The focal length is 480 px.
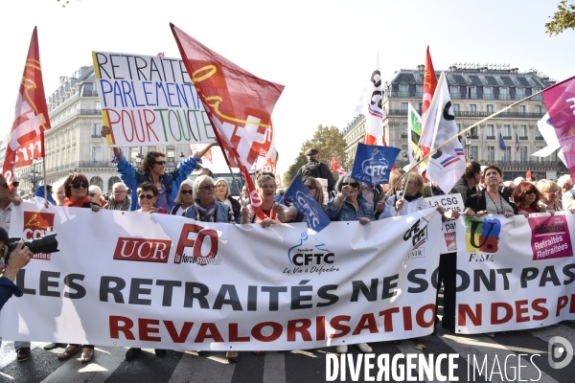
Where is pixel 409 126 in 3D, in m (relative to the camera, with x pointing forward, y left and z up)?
(7.67, -1.97, 1.04)

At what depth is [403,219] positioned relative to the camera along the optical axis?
506 centimetres

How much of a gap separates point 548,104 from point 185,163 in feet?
14.5

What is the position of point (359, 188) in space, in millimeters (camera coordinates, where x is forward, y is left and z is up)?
(5230, -796, 37)

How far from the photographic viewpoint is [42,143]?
4988 millimetres

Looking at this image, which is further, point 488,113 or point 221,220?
point 488,113

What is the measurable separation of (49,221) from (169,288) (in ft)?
4.55

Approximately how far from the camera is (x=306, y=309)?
4660 mm

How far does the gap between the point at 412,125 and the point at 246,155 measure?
3.98m

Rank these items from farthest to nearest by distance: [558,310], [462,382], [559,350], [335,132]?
[335,132] > [558,310] > [559,350] > [462,382]

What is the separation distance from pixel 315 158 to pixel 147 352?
497 centimetres

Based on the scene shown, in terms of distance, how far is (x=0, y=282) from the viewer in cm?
275

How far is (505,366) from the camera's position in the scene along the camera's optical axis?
14.1 ft

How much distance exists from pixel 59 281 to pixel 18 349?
2.81ft

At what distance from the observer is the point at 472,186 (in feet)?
20.6

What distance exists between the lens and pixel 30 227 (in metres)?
4.76

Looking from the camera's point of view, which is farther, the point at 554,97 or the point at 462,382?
the point at 554,97

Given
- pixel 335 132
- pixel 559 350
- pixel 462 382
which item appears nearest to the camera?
pixel 462 382

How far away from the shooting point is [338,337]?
4.69 metres

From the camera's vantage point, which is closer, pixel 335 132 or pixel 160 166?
pixel 160 166

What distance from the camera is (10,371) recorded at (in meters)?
4.38

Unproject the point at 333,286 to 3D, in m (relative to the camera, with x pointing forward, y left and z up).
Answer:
(4.74, -0.46, -0.95)

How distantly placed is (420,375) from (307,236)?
164 cm
